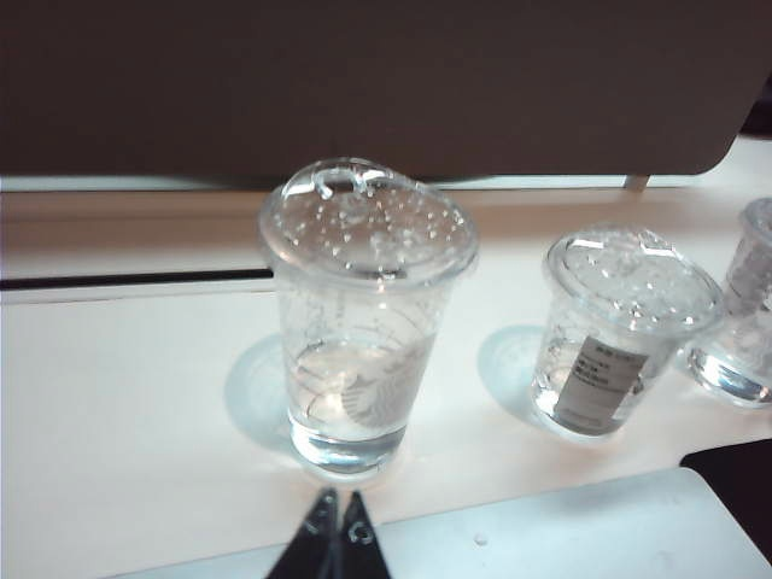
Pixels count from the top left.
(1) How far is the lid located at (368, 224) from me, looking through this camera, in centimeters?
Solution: The distance from the camera to the lid located at (368, 224) is 23.1cm.
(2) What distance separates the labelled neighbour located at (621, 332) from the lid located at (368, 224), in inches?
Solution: The segment joining the labelled neighbour located at (621, 332) and the lid located at (368, 224) has a length of 5.6in.
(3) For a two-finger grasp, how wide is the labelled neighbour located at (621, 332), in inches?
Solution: Measured across, the labelled neighbour located at (621, 332) comes to 3.3in.
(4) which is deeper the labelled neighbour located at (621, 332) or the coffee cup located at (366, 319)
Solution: Depth comparison of the labelled neighbour located at (621, 332) and the coffee cup located at (366, 319): the farther is the labelled neighbour.
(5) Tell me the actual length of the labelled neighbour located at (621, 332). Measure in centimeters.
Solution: At full length, the labelled neighbour located at (621, 332) measures close to 12.6cm.
